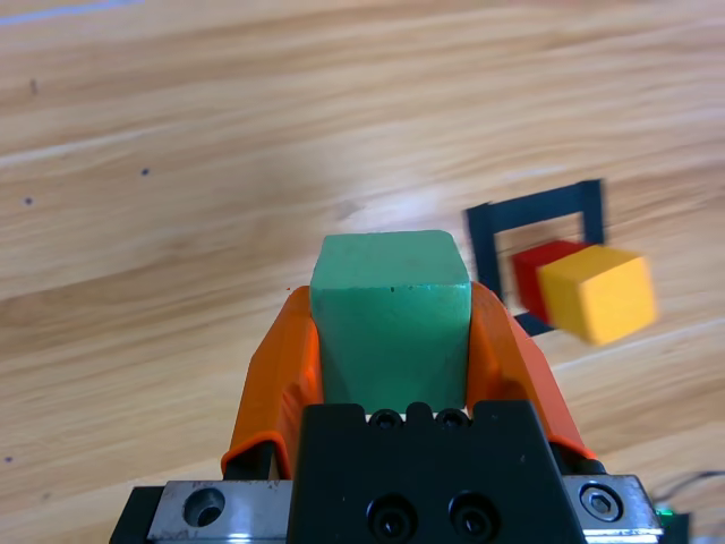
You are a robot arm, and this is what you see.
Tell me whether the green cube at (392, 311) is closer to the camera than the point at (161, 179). yes
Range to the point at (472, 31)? approx. 11 in
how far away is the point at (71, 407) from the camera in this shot approx. 11 in
